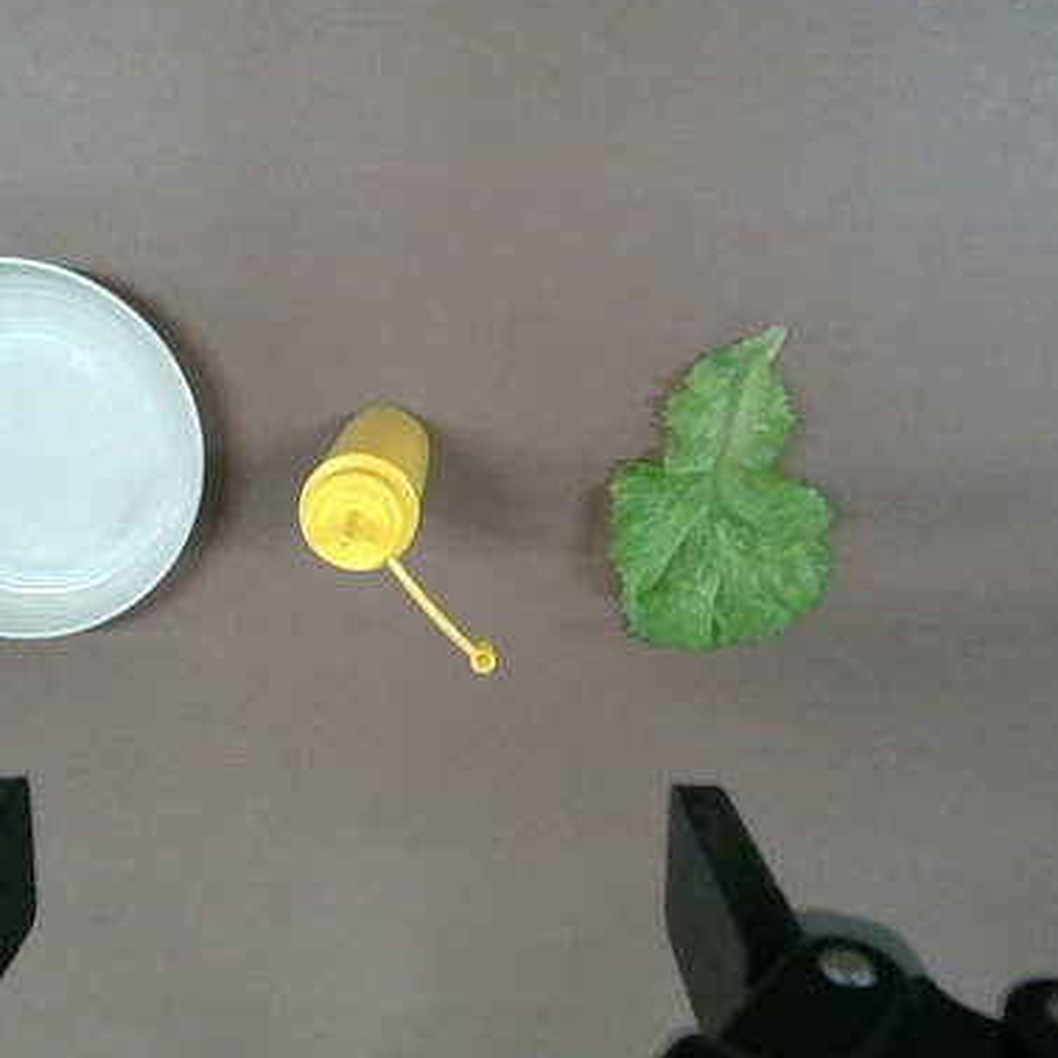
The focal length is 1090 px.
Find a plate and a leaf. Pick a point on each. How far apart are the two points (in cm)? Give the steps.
Plate: at (12, 426), depth ≈ 56.7 cm
Leaf: at (720, 552), depth ≈ 54.8 cm
Offset in the image plane ≈ 37.1 cm
Depth offset = 56.7 - 54.8 = 1.9 cm
Total distance = sqrt(offset in the image plane^2 + depth offset^2) = sqrt(37.1^2 + 1.9^2) = 37.1 cm
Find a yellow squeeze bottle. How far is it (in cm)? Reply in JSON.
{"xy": [365, 494], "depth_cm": 41.6}
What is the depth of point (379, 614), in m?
0.58
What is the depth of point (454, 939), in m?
0.61
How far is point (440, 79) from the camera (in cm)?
53.3
